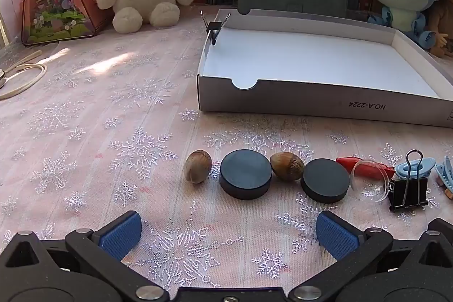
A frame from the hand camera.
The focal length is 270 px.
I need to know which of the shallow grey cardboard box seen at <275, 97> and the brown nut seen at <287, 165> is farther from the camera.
The shallow grey cardboard box.
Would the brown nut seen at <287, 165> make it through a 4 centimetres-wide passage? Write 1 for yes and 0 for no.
1
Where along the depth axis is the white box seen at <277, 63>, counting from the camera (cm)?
Approx. 29.7 centimetres.
